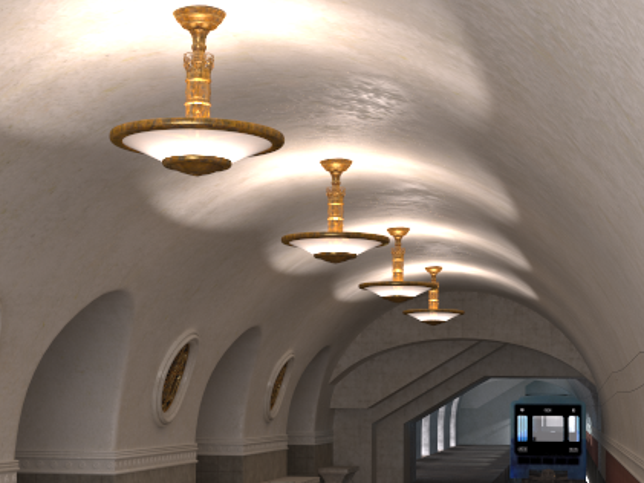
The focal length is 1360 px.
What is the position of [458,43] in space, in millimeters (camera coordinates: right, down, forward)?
(695, -1010, 6983)

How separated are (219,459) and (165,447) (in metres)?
4.16

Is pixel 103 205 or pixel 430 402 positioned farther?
pixel 430 402

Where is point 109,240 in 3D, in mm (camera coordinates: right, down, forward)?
(-1896, -5, 12094)

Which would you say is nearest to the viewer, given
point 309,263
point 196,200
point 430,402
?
point 196,200

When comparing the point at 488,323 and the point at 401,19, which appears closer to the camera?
the point at 401,19

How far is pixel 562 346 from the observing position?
26233 millimetres

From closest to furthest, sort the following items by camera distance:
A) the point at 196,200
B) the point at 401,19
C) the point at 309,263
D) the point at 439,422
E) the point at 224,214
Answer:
the point at 401,19 < the point at 196,200 < the point at 224,214 < the point at 309,263 < the point at 439,422

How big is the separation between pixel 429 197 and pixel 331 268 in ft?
17.1

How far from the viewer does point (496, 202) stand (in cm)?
1264

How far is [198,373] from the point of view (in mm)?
17406

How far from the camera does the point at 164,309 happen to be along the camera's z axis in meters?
14.9

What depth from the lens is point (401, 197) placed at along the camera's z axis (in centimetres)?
1477

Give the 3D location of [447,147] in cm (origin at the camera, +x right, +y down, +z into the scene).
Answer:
(99, -74, 1077)

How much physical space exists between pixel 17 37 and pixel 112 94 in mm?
1507

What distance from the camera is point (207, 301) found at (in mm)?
16160

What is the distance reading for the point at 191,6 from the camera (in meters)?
7.80

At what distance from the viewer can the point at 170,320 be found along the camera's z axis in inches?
602

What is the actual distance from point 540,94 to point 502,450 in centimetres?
4988

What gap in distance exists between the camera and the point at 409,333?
2679 centimetres

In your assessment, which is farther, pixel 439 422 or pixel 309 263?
pixel 439 422

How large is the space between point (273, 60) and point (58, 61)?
1.45 m

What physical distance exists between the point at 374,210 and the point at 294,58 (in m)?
6.93
